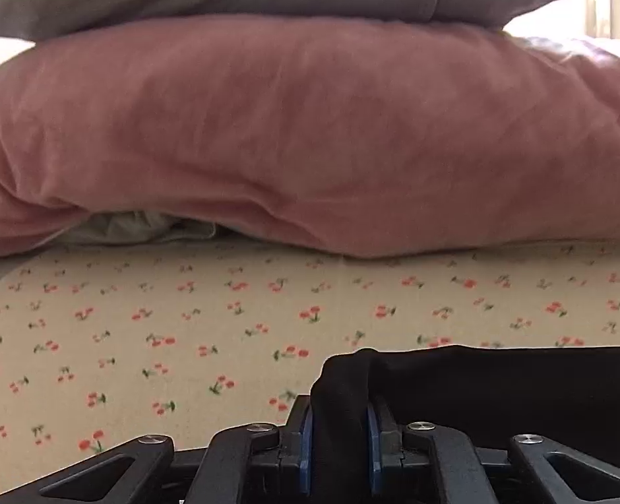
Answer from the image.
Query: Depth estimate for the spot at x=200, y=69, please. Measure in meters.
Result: ~0.320m
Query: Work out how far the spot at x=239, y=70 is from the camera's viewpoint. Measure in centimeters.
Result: ~31.7cm
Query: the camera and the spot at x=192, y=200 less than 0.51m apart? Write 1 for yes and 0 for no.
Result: 1
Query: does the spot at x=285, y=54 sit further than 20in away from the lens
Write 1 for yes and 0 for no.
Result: 0
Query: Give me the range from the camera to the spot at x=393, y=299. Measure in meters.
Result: ~0.294m
